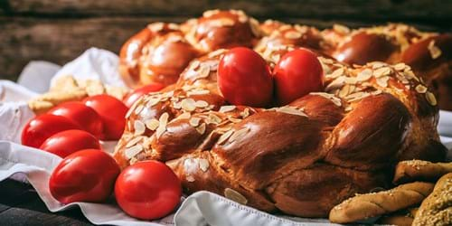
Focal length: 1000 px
the twisted dough strand seen at (380,202) depth from viewpoint (inches): 29.5
camera range to the braided bread wreath seen at (285,135) (inches): 30.2
depth to the sliced almond seen at (291,111) (inches): 30.9
lens-to-spot at pixel (120,158) distance (inches): 33.2
camera-to-spot at pixel (203,127) distance (inches): 31.4
the spot at pixel (342,193) z distance from camera (inches): 30.4
